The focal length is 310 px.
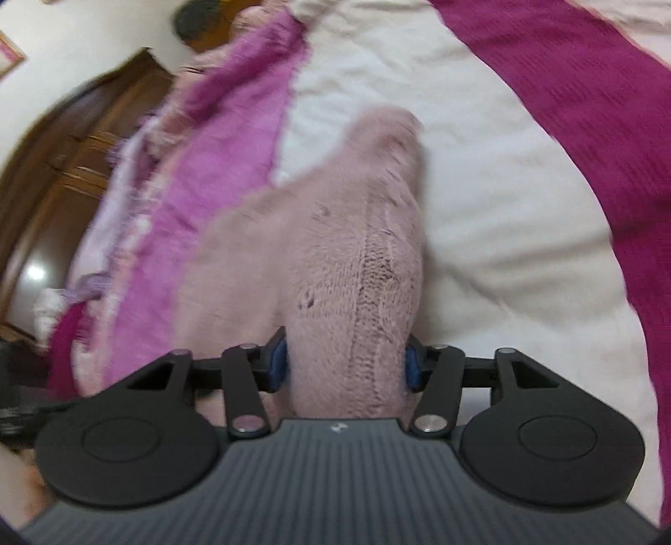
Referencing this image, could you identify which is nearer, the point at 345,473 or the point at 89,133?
the point at 345,473

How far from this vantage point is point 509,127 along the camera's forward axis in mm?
205

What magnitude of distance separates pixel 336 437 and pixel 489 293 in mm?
139

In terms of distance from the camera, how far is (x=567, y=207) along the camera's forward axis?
0.15 metres

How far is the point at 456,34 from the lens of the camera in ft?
1.00

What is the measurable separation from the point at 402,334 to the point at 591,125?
214 millimetres

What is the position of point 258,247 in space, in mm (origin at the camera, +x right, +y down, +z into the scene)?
(-66, -10, 244)

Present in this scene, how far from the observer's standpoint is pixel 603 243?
0.13 m

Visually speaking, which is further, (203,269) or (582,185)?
(203,269)

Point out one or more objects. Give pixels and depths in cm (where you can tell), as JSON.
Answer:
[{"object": "sweater", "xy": [336, 235], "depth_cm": 13.4}, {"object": "dark wooden wardrobe", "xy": [50, 159]}]

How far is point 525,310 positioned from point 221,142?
1.927ft

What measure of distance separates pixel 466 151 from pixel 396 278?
147mm

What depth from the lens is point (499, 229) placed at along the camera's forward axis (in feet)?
0.56

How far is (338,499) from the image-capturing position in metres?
0.04

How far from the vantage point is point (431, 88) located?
27.6 cm

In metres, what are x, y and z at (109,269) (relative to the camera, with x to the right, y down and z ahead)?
(-0.573, 0.025, 0.618)

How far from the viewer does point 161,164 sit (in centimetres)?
80.6

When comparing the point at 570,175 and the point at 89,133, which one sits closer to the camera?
the point at 570,175
